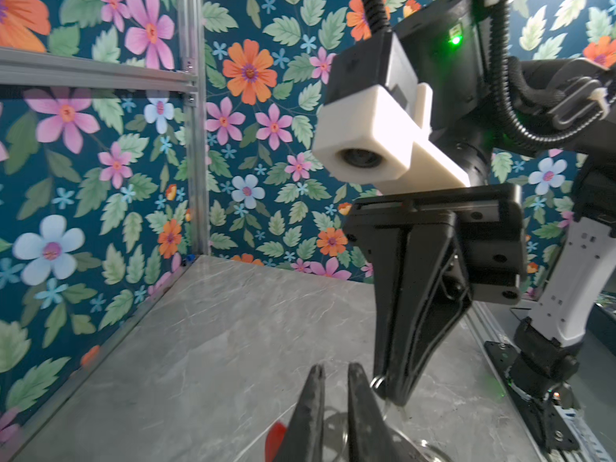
Prompt: How big is the sideways gap from the hand to the bumpy blk hose at (531, 141), and which way? Roughly is fine. Use a full sentence.
Response: Measured sideways from the fingers, the position of the bumpy blk hose at (531, 141) is 142mm to the right.

Prompt: Tell me how much farther the gripper must advance to line up with the bumpy blk hose at (531, 141). Roughly is fine. Use a full sentence.
Response: Measured along the approach axis, the fingertips are short of the bumpy blk hose at (531, 141) by 133mm.

